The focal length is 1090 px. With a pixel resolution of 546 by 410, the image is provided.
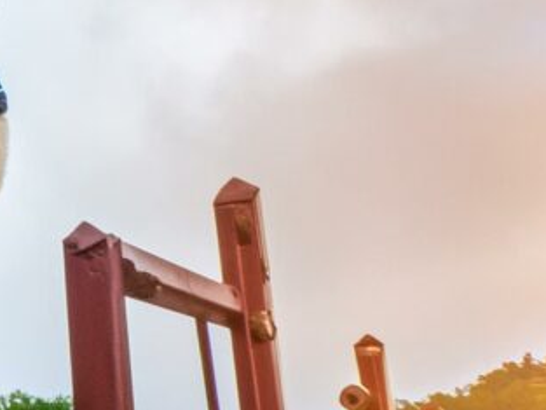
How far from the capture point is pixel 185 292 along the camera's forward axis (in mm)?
2518

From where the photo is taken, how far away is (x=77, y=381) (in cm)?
205

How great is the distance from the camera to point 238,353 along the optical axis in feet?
9.35

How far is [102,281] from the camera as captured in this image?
6.86 ft

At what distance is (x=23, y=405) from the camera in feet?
30.5

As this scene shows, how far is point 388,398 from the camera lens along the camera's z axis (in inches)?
175
